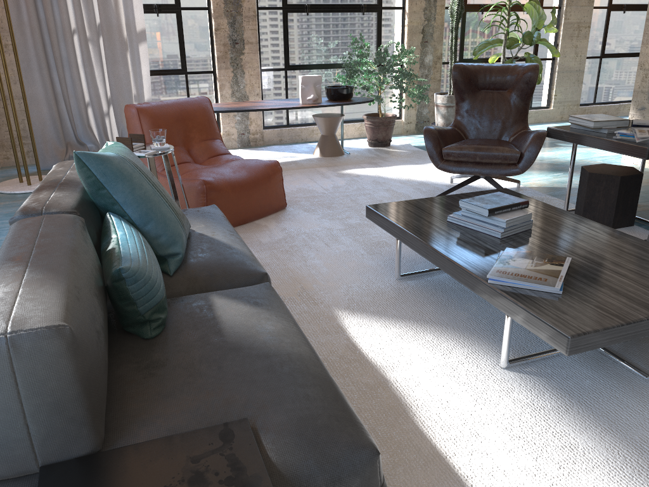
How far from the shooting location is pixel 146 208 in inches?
78.9

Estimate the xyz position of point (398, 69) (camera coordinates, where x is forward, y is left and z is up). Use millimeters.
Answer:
(5630, -746, 1743)

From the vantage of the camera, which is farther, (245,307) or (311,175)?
(311,175)

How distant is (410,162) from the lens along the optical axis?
5.38 m

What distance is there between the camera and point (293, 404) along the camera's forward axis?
4.27 feet

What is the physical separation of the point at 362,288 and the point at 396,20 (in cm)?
474

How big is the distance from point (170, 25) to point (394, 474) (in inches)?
209

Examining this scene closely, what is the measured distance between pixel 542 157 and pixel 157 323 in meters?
4.84

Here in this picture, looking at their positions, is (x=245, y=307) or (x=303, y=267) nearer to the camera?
(x=245, y=307)

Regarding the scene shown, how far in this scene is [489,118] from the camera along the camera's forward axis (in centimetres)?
436

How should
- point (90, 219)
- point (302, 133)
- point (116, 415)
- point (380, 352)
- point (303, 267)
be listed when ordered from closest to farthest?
point (116, 415) → point (90, 219) → point (380, 352) → point (303, 267) → point (302, 133)

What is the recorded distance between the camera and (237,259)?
7.09ft

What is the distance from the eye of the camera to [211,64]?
19.6 feet

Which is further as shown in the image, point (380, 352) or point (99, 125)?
point (99, 125)

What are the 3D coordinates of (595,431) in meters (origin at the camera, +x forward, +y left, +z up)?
(1.76, -0.85, -0.59)

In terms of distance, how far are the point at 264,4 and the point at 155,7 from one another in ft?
3.68

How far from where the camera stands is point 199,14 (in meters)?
5.77

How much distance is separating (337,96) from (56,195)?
407cm

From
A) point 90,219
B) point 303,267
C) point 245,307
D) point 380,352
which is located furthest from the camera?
point 303,267

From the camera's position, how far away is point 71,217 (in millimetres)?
1690

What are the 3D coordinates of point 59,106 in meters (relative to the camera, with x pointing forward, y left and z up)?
(5.39, 2.54, 1.31)

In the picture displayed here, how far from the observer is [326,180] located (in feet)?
15.6

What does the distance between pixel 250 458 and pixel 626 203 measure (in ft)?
10.4
